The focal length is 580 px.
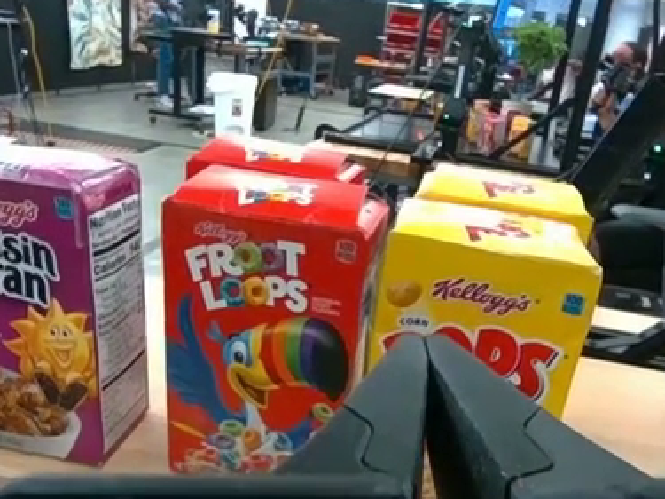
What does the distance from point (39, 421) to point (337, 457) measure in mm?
218

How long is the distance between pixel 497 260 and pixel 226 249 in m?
0.093

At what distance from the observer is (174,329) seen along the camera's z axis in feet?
0.716

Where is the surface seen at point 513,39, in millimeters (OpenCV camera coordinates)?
(736, -849, 2294)

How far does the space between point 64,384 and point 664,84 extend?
534mm

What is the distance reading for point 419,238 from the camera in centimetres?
19.2

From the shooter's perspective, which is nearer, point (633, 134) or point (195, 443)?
point (195, 443)

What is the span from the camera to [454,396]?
0.255ft

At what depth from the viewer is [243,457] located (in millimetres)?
228

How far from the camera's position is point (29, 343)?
0.227 meters

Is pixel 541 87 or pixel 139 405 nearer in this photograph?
pixel 139 405

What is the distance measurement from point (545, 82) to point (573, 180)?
183.0 centimetres

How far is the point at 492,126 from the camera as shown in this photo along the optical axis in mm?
1803

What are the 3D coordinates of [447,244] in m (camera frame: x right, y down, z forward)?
(0.039, -0.002, 0.190)

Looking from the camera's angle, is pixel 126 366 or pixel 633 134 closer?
pixel 126 366

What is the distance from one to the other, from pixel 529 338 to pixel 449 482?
125 mm

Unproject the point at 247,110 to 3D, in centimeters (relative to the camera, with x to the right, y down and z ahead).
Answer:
(-73.1, -120.3, 510.3)

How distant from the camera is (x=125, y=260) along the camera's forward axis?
0.233 metres

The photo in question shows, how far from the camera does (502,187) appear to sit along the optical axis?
252 mm

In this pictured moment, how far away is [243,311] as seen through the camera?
20.8 cm

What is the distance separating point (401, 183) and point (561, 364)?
147.4cm

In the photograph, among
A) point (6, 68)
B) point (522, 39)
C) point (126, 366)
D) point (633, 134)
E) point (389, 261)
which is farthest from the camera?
point (6, 68)

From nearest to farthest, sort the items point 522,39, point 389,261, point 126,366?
point 389,261 < point 126,366 < point 522,39
